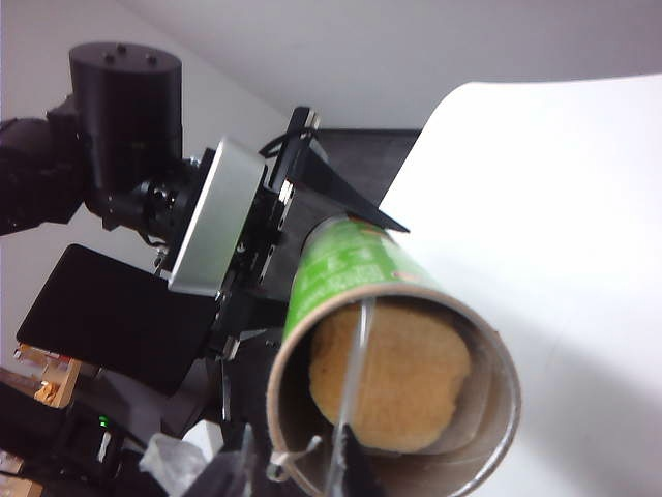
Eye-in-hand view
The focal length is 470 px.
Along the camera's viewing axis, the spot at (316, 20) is 1.42 m out.
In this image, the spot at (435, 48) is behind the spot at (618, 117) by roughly 0.85 m.
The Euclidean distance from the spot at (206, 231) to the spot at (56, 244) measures 2.38 m.
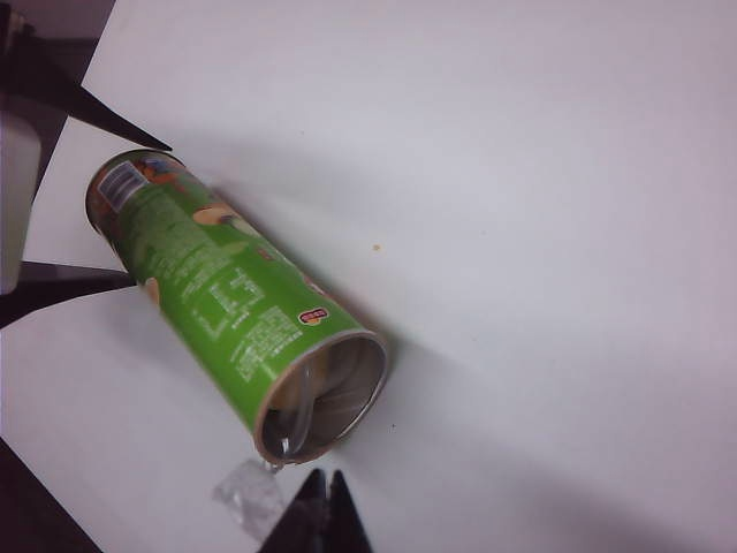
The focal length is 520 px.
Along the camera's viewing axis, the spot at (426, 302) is 0.26 m out.
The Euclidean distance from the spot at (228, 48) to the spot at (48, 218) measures 0.25 m.
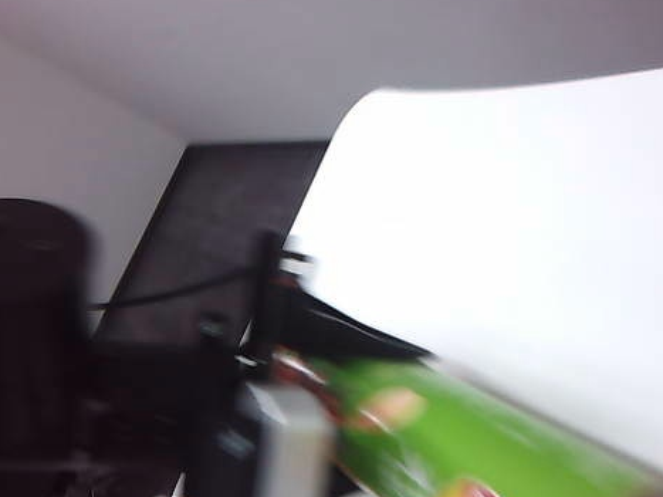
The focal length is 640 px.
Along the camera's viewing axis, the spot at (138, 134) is 2.67 m out.
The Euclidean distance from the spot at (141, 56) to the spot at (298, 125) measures 0.49 m.
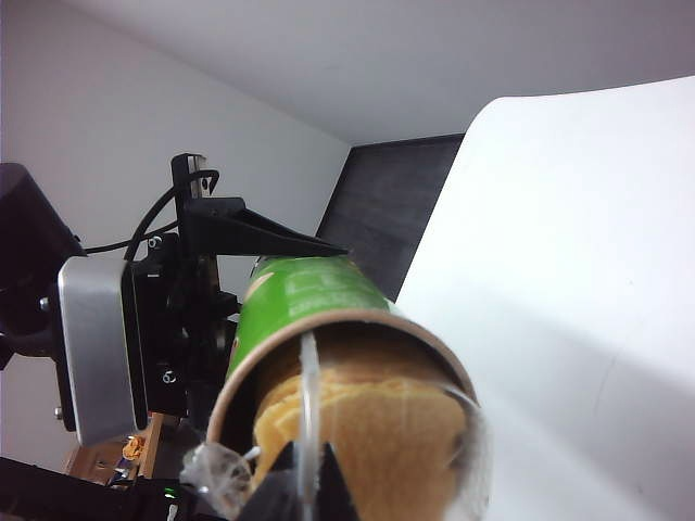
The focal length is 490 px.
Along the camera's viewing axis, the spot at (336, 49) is 1.50 m out.
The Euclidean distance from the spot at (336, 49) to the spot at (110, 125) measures 1.36 m.
